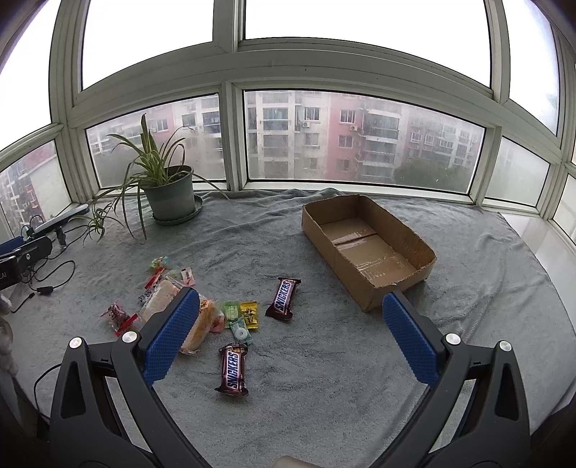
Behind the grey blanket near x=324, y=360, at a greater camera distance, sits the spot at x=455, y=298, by 6 cm.
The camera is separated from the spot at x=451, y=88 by 40 cm.
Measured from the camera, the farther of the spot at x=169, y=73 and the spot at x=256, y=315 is the spot at x=169, y=73.
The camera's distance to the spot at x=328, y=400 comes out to 21 cm.
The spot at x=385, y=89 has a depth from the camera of 45 cm.
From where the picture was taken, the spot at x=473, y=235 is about 47 cm away.
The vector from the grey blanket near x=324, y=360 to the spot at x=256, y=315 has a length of 12 cm.
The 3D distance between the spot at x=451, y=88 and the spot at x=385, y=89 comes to 21 cm.
